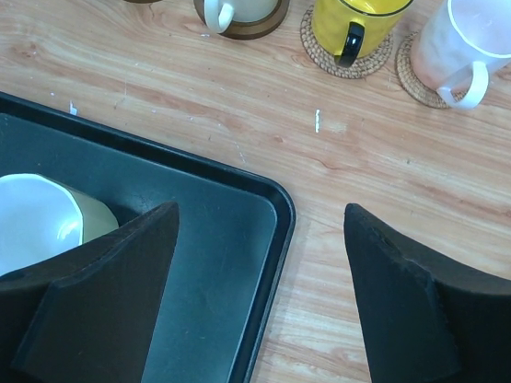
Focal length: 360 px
**Question:** left or right of the jaws: the tan woven coaster at (316, 45)
Tell me briefly.
**Answer:** Right for the tan woven coaster at (316, 45).

**Question:** What is the current distance between the fingertips and the dark brown coaster at (276, 17)? Give it in metres. No need to be exact. Tell me briefly.
**Answer:** 0.31m away.

**Question:** How far is the tan woven coaster at (316, 45) from me, looking through this camera? Give it in metres. No need to be exact. Tell me briefly.
**Answer:** Approximately 0.40m.

